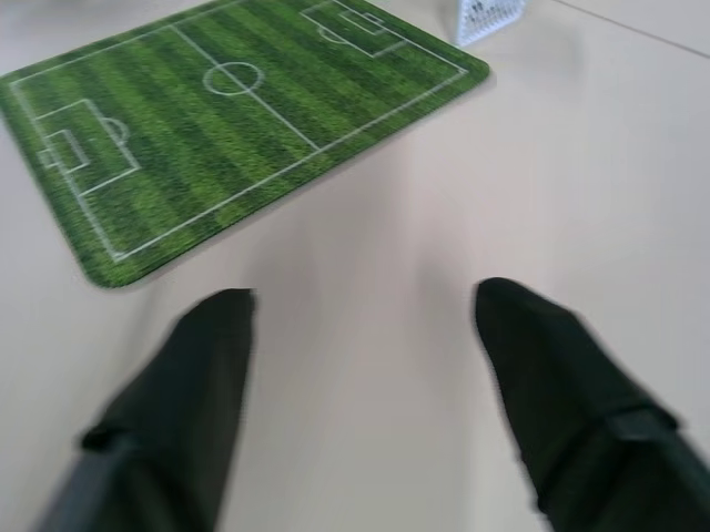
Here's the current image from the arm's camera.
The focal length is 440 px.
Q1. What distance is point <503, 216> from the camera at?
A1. Approx. 17.8 centimeters

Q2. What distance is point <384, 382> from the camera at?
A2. Approx. 13.7 centimeters

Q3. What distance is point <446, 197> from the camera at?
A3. Approx. 18.4 centimeters

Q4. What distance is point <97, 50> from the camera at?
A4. Approx. 26.4 centimeters

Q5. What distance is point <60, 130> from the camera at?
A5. Approx. 21.7 centimeters

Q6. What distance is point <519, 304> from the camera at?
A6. Approx. 8.4 centimeters

